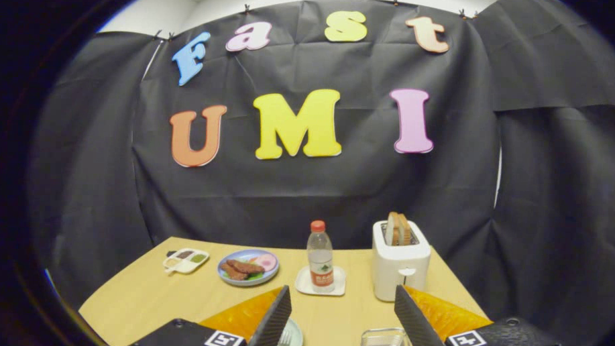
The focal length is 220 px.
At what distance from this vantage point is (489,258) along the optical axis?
0.64 meters

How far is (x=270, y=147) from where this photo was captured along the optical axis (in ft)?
2.82

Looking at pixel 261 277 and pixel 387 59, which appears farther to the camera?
pixel 387 59

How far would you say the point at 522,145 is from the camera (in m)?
0.50

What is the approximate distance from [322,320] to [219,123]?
2.980 feet

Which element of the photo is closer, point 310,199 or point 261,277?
point 261,277

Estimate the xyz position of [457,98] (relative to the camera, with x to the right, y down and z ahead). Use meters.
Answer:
(0.614, -0.395, 0.706)

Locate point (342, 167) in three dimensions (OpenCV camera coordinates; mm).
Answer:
(132, -26, 819)

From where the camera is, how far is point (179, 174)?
0.92 m

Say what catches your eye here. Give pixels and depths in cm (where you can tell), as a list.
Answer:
- white divided tray (186,261): 61.6 cm
- white toaster (401,261): 36.2 cm
- blue-rimmed round plate (248,267): 58.1 cm
- white square coaster (339,287): 47.9 cm
- metal fork (281,344)

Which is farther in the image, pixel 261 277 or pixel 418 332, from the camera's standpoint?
pixel 261 277

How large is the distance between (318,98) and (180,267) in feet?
2.87

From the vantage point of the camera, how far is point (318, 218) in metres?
0.85

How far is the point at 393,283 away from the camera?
0.38m

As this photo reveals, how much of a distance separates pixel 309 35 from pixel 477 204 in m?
1.15

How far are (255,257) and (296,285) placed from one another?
217mm

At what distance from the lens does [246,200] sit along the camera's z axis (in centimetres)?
88.6

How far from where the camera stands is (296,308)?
416 mm
